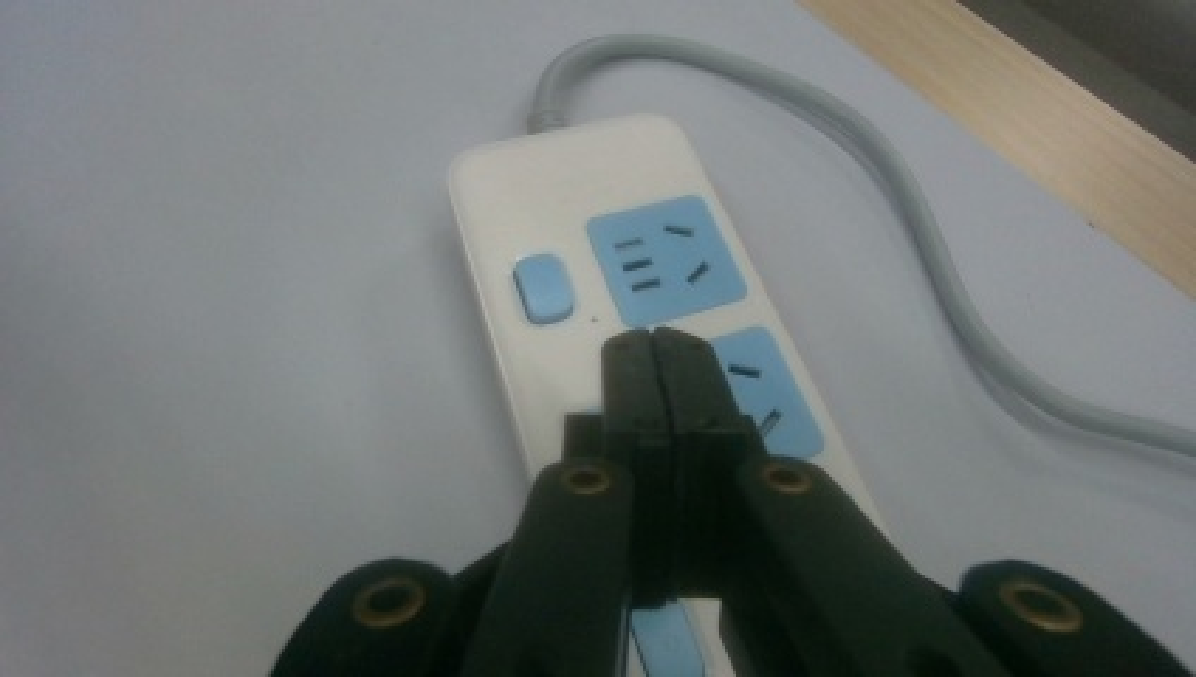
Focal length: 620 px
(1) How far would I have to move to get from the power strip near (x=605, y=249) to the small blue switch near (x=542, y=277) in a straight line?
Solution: Around 1.9 cm, point to point.
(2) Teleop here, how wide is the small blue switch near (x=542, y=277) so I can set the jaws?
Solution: Looks like 1.3 cm.
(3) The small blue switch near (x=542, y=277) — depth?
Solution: It's 15.5 cm away.
